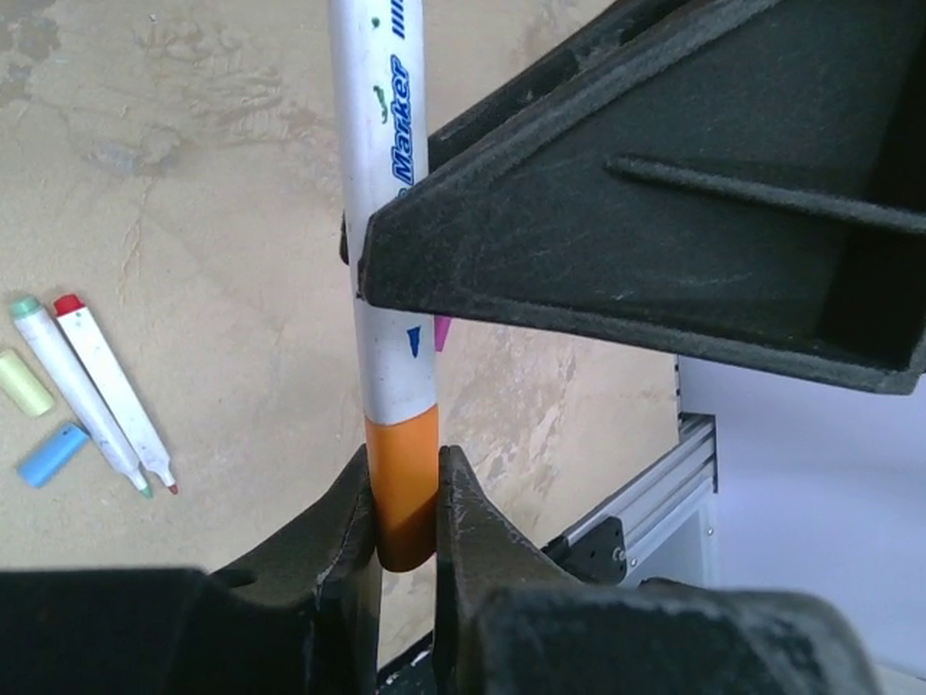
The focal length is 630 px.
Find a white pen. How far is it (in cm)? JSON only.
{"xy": [38, 329], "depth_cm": 27.1}
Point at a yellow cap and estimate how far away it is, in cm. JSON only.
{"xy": [9, 369], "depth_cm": 26.6}
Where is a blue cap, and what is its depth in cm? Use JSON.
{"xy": [42, 464], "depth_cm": 27.8}
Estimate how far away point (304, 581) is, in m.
0.071
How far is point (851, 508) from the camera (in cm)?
62.7
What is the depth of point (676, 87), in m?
0.081
